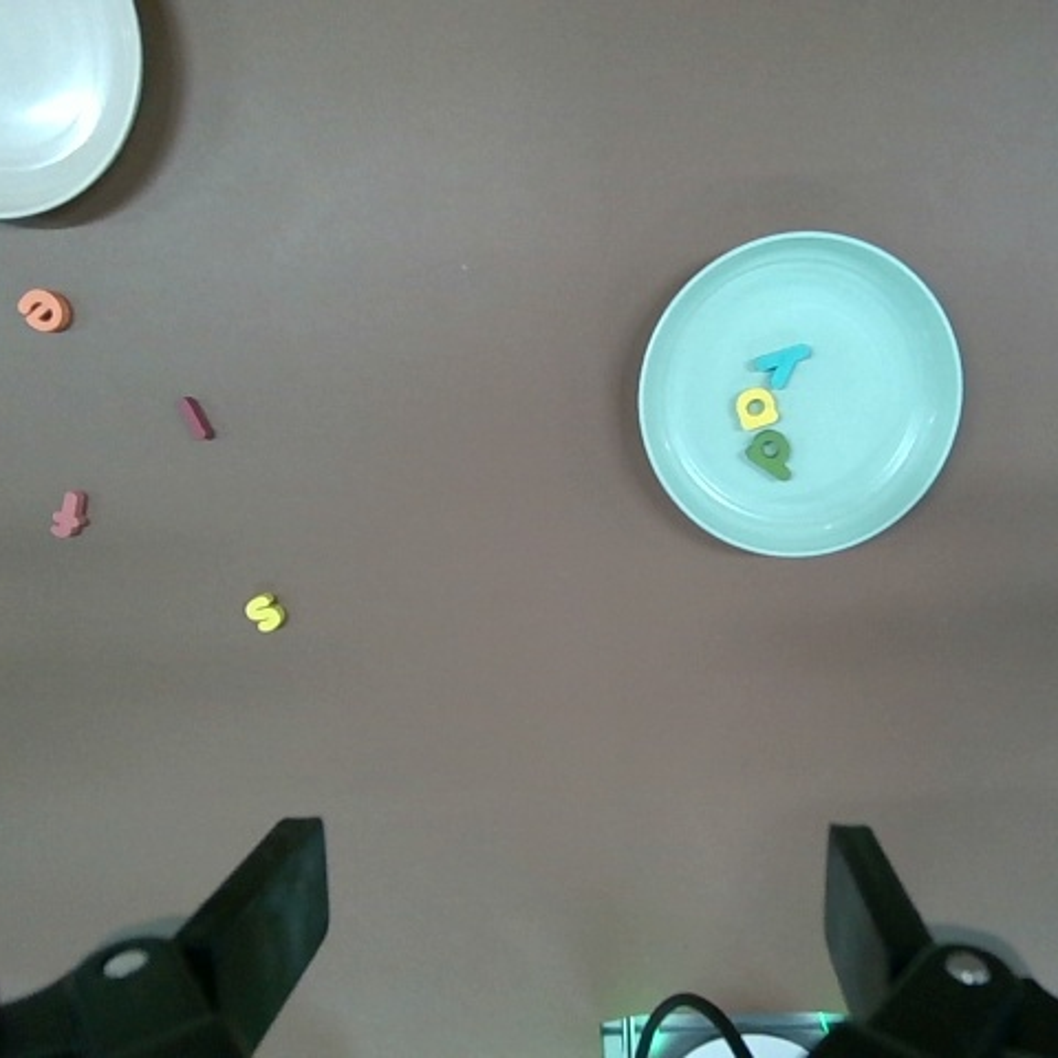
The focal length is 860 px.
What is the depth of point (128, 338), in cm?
54.1
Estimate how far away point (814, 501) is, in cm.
55.9
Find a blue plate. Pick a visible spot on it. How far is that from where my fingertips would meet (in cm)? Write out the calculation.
Where the fingertips would meet: at (584, 842), depth ≈ 16.4 cm
Blue plate: at (862, 435), depth ≈ 54.9 cm
Forward = object depth - fingertip depth = 54.9 - 16.4 = 38.5 cm
Right of the fingertips ≈ 15.4 cm
Down from the fingertips ≈ -12.2 cm
Distance = √(forward² + right² + down²) = √(38.5² + 15.4² + (-12.2)²) = 43.2 cm
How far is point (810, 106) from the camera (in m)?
0.504
